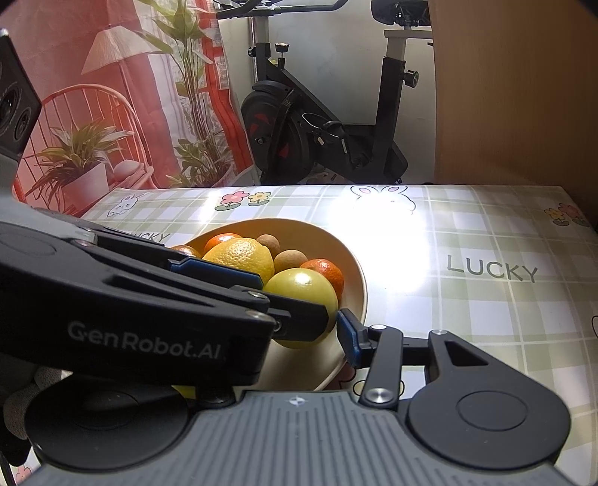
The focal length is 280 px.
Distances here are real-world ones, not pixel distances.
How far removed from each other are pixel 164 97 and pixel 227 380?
89.0 cm

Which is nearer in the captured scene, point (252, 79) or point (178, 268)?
point (178, 268)

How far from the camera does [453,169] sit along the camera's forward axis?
0.393m

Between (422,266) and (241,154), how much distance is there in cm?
103.6

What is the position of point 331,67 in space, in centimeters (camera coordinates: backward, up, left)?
(-105.2, 79.6, -15.1)

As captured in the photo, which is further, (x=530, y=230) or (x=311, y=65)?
(x=311, y=65)

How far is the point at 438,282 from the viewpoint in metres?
0.195

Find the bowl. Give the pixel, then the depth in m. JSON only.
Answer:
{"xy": [351, 258], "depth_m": 0.197}

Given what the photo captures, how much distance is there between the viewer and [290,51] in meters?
1.083

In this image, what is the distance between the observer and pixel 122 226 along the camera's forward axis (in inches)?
14.81

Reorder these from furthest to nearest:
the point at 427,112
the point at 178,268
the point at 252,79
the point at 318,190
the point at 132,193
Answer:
the point at 252,79, the point at 427,112, the point at 132,193, the point at 318,190, the point at 178,268

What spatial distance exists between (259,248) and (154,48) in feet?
2.716

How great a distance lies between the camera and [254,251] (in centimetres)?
18.4

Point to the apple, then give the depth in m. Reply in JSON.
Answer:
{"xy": [303, 295], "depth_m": 0.128}

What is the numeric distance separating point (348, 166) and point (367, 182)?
0.089 meters

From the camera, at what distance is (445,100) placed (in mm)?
334

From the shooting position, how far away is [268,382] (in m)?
0.157

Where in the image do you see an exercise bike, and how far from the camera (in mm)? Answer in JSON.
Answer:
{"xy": [325, 123], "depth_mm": 765}

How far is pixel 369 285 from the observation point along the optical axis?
20.9 centimetres

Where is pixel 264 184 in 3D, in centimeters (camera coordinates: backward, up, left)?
(-127.9, 29.1, 15.4)
